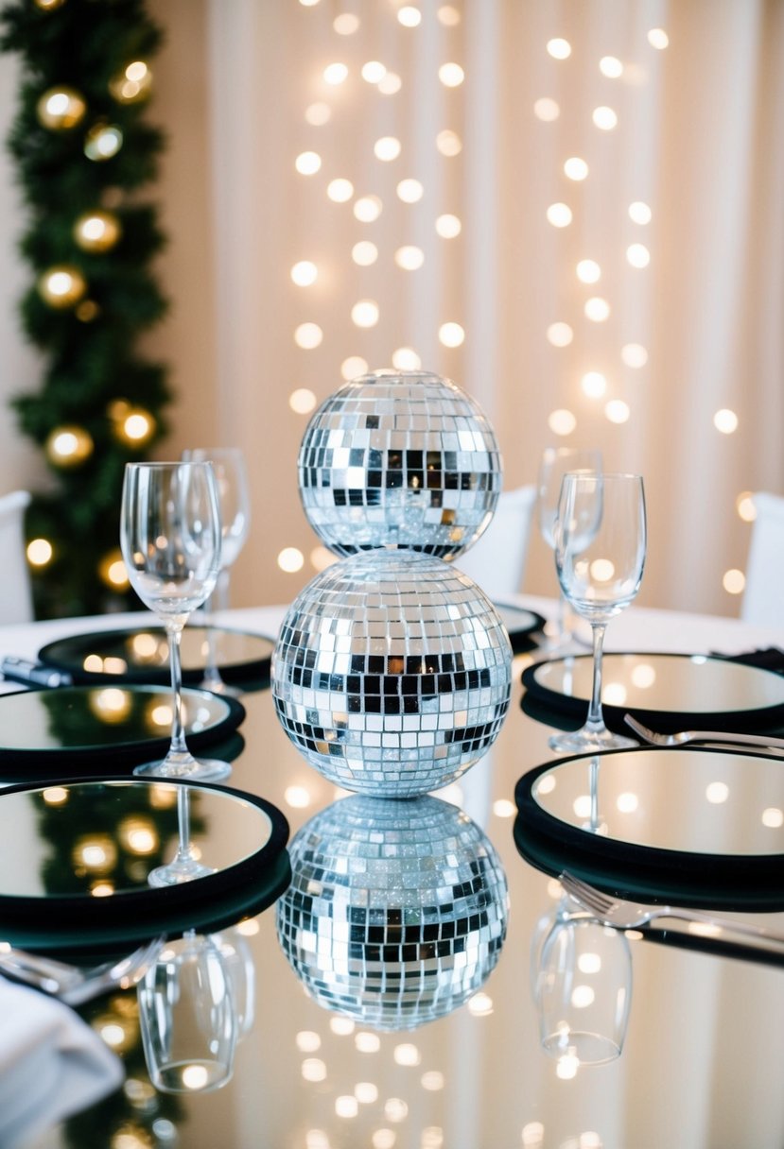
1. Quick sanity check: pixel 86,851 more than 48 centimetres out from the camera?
yes
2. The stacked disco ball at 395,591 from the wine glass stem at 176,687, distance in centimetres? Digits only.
19.0
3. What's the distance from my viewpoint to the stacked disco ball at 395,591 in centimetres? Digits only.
117.1
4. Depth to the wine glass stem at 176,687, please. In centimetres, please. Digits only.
126.5
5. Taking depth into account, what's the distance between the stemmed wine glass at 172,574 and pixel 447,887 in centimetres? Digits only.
32.0
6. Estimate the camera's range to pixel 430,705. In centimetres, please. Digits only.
115.2
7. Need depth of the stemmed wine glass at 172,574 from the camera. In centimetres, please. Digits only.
126.0
